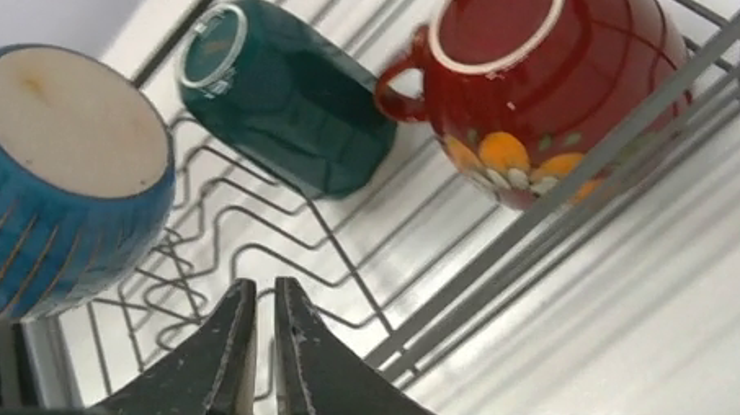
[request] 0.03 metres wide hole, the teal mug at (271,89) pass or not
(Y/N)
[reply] N
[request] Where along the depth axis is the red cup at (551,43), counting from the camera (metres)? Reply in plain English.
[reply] About 0.232 metres from the camera.
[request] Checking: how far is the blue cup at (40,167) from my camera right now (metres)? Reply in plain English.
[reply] Approximately 0.178 metres.
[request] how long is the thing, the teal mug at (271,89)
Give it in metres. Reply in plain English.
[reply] It's about 0.129 metres long.
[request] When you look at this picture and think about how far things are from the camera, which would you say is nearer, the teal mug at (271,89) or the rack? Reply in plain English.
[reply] The teal mug is closer to the camera.
